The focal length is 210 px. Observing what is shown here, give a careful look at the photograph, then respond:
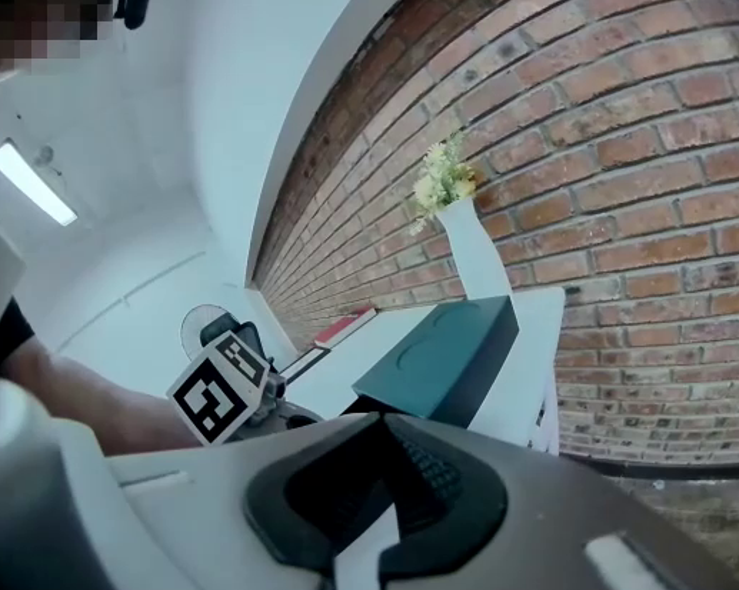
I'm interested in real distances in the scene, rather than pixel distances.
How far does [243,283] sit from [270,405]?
2.68 meters

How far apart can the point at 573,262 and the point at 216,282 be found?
3279 mm

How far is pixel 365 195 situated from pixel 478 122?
376 mm

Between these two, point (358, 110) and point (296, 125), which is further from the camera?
point (296, 125)

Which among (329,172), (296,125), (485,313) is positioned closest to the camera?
(485,313)

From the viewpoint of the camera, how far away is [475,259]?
395 millimetres

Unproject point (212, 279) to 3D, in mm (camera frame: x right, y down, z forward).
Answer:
(-2060, -229, 2521)

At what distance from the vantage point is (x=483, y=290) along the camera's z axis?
40.5cm

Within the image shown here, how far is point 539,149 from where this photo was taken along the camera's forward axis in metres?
0.28

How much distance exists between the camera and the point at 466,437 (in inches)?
2.88

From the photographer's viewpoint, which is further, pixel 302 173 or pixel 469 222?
pixel 302 173

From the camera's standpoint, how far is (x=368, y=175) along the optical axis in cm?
58.7

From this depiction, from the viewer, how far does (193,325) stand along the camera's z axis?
6.736 feet

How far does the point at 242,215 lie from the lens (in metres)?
1.18

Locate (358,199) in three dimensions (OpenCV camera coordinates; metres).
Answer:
(-0.038, -0.305, 0.663)

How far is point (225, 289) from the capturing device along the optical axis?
2592 mm

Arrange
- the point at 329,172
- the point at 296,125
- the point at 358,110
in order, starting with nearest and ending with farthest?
the point at 358,110 < the point at 296,125 < the point at 329,172

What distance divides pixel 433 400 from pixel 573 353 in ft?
1.50

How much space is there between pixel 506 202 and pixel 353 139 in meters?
0.45

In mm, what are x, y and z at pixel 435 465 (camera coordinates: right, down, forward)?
(24, 63, 64)

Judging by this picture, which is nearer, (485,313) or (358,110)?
(485,313)

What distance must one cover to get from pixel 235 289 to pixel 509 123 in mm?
3123

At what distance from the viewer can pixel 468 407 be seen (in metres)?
0.21
